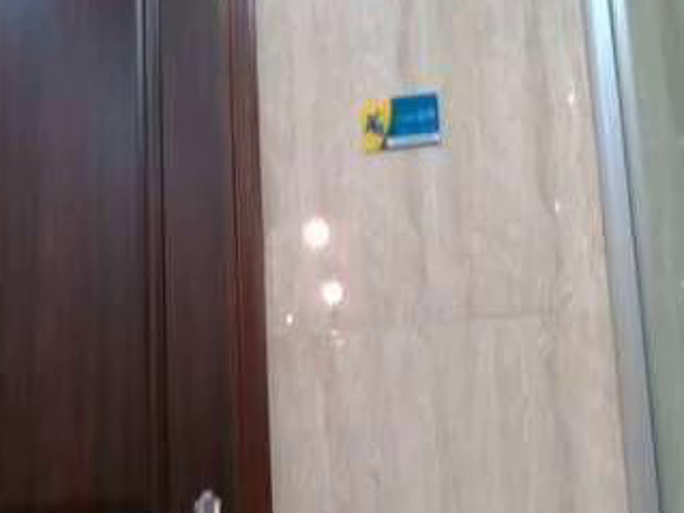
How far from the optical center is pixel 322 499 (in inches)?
38.11

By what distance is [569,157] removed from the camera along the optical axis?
3.490 feet

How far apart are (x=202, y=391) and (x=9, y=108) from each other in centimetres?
51.6

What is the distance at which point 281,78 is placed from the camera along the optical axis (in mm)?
1094

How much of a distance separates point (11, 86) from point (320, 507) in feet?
2.537

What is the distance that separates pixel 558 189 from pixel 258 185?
44.0 centimetres

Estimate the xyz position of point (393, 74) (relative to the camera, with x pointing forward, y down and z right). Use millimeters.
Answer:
(1093, -206, 76)

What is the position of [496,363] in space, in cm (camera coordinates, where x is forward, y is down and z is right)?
(100.5, 11.6, 21.9)

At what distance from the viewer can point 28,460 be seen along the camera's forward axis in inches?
42.21

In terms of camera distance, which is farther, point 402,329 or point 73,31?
point 73,31

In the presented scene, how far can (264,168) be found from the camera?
1.067m

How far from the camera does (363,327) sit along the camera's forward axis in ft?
3.337

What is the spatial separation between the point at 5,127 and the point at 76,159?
139 millimetres

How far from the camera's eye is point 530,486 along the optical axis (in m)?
0.972

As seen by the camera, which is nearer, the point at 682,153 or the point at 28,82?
the point at 682,153

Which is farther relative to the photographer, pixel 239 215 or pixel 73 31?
pixel 73 31

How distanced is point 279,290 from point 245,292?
5.2 centimetres

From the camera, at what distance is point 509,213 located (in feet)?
3.441

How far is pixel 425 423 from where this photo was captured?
98.9cm

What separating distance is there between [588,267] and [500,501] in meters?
0.283

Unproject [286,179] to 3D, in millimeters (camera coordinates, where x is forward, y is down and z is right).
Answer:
(1062, -86, -86)
